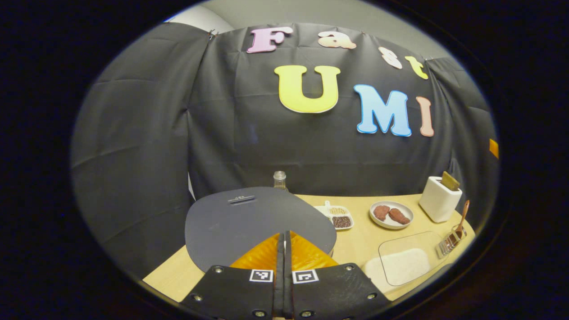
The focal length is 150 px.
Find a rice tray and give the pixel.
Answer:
(408, 263)

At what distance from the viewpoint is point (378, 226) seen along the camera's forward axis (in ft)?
1.301

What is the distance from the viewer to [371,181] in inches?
27.90

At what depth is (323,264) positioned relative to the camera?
0.076 meters

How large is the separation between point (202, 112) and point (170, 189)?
0.553 meters

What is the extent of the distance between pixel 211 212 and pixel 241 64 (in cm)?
92.9

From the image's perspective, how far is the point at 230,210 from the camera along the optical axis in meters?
0.231

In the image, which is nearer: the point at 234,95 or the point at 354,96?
the point at 354,96

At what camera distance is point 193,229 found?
0.563 ft

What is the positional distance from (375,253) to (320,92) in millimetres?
828

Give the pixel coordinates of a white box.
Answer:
[440,198]

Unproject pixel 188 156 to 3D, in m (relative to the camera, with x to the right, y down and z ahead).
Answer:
(-0.623, -0.030, 0.786)

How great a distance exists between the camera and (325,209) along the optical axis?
0.571 meters

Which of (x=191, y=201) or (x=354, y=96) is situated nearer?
(x=354, y=96)

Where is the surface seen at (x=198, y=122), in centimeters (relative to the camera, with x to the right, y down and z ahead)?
(-53.7, -26.5, 75.6)

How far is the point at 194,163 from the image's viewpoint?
810mm

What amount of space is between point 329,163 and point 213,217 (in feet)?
2.069

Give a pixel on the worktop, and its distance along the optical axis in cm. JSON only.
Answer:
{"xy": [356, 237], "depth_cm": 37.3}

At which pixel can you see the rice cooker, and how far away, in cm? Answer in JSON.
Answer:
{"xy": [248, 218], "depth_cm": 21.3}

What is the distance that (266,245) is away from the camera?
114mm
